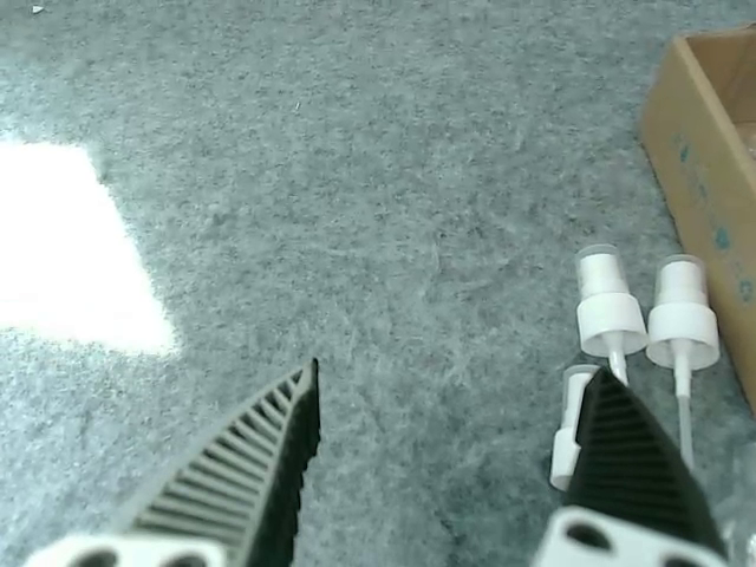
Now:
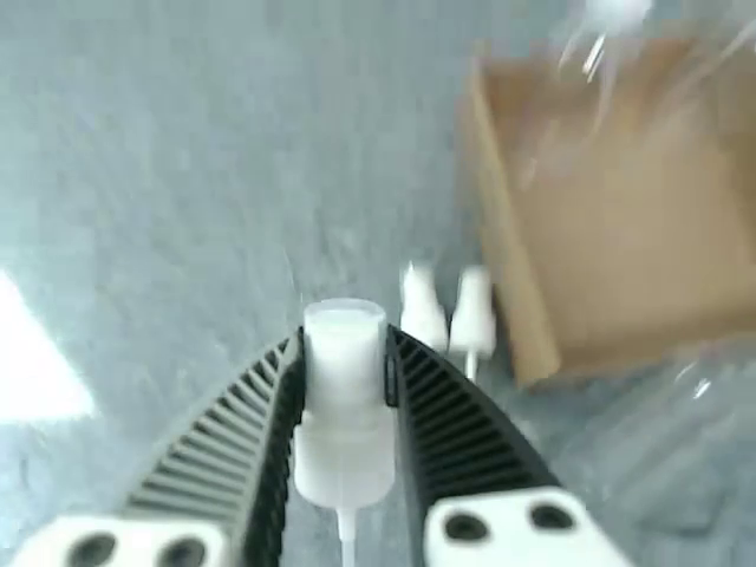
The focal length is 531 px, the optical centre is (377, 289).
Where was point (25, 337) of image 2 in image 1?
[110, 264]
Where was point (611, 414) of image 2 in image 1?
out of view
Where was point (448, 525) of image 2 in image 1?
on the gripper
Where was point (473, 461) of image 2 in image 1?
on the gripper
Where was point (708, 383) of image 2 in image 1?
out of view
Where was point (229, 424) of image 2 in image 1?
on the gripper
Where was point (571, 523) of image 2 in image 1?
on the gripper
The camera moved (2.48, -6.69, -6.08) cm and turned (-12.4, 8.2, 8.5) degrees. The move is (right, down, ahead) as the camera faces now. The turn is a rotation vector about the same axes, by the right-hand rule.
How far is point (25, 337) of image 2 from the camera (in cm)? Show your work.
Match in image 1: (110, 264)
Lens distortion: small
Corrected for the turn = (110, 264) rotated by (12.4, -8.2, -8.5) degrees = (-13, 190)
Parallax in y = 190 - 337 = -147 px
Pixels from centre = 190 - 289 = -99 px
Depth = (focal length * move down - pixels from centre * move ahead) / parallax = (531 * (-6.69) - (-99) * (-6.08)) / (-147) = (-3552.39 - 601.92) / (-147) = -4154.31 / (-147) = 28.3 cm
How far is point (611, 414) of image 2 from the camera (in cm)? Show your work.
Match in image 1: out of view, so can't triangulate
Depth ~ 25.6 cm
